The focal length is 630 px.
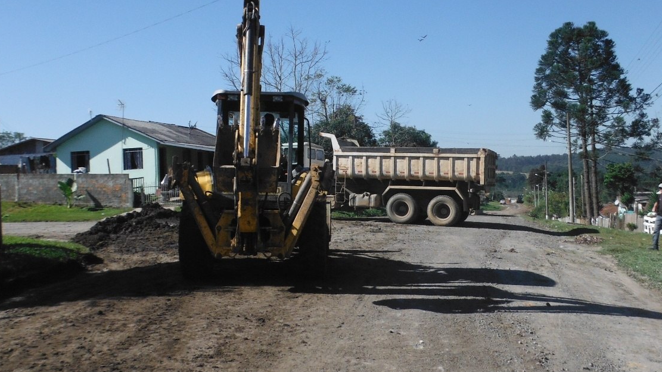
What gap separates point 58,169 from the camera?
1404 inches

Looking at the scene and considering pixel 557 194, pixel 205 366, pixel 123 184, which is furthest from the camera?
pixel 557 194

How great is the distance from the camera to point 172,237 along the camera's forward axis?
15158mm

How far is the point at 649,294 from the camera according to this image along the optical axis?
394 inches

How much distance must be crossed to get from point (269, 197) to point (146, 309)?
8.82 feet

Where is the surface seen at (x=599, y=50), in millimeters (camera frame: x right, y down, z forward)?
(18722, -9459, 42734)

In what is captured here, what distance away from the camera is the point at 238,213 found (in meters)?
9.00

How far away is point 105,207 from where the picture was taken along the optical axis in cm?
2602

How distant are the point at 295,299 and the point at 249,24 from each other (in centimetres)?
412

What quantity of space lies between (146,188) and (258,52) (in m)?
21.9

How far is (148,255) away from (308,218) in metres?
4.88

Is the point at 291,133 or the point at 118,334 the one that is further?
the point at 291,133

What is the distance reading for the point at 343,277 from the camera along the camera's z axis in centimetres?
1071

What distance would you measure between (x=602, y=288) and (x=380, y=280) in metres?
3.70

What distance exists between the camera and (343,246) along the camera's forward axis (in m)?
15.3

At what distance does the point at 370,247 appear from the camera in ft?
50.3

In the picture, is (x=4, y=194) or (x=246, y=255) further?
(x=4, y=194)

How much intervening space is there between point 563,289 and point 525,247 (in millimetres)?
6744

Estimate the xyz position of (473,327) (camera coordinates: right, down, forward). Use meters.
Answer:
(1.65, 1.63, 7.30)

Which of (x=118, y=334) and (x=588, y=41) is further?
(x=588, y=41)

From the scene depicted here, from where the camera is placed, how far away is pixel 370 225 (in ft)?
72.4

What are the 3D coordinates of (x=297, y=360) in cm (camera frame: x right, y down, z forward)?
(-31, 163, 595)

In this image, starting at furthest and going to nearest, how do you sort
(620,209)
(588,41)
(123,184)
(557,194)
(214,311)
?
(557,194)
(620,209)
(588,41)
(123,184)
(214,311)
